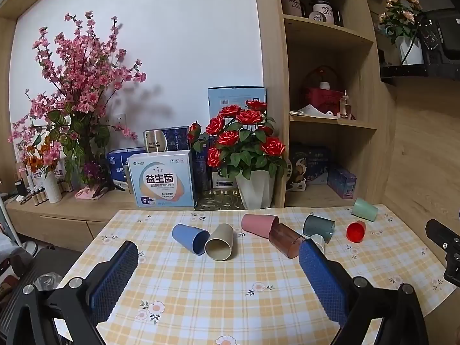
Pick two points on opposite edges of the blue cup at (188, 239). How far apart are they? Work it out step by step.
Physical span ~ 6.3 cm
Edges: (186, 247), (193, 226)
Apparent span = sqrt((193 - 186)**2 + (247 - 226)**2) = 22 px
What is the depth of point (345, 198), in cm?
83.2
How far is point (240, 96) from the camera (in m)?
0.872
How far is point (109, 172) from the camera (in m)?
1.053
